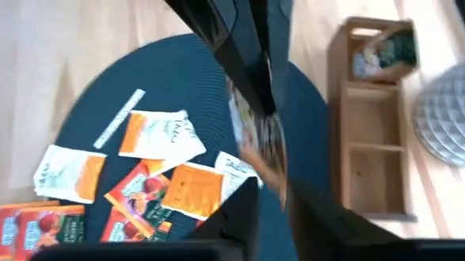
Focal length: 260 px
approach-axis distance from fingertips to the white Tazo sachet at 66,175 (centimeters): 19.3
the white Tazo sachet at 66,175 lateral position vs fingertips (centimeters): 24.7 left
